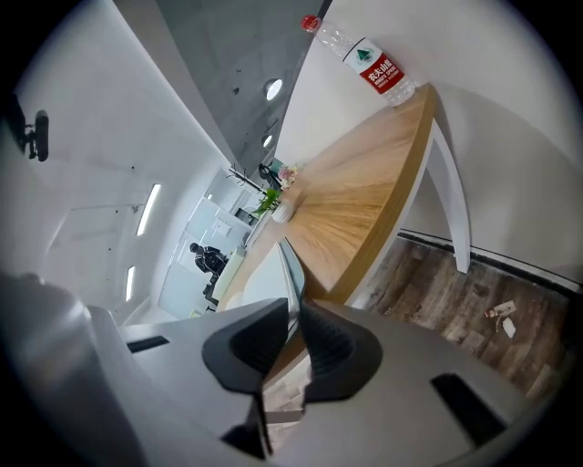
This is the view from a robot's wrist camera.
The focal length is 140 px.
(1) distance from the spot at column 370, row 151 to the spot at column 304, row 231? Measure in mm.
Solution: 158 millimeters
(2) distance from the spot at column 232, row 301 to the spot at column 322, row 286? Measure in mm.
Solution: 254 millimeters
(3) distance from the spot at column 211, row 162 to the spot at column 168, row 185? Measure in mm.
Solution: 1259 millimeters
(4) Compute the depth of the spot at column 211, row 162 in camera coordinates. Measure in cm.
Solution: 306.2 centimeters
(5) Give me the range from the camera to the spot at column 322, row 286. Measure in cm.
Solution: 11.7 centimeters
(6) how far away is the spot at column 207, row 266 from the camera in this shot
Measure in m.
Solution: 1.978 meters
